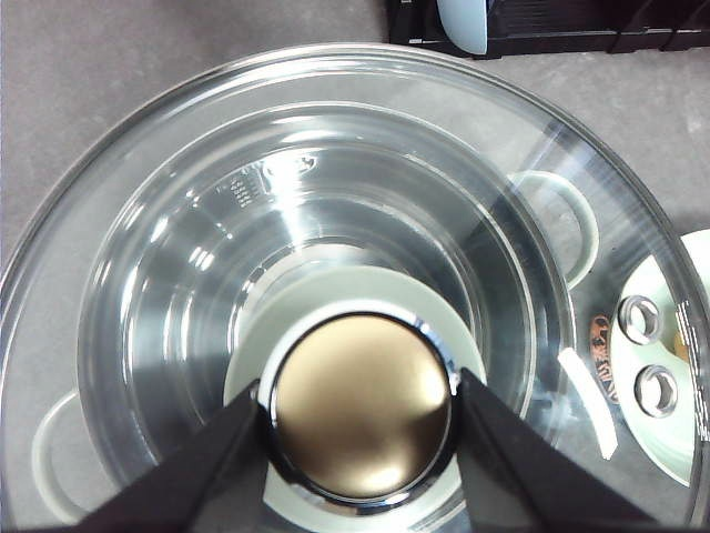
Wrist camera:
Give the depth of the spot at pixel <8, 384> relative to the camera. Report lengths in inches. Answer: I'd say 6.1 inches.
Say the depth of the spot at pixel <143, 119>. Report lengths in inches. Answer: The depth is 6.5 inches.
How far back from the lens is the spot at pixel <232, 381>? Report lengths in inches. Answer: The spot at pixel <232, 381> sits about 5.0 inches away.
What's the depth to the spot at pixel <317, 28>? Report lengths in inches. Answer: It's about 16.3 inches away.
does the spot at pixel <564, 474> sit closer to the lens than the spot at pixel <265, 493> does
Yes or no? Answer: Yes.
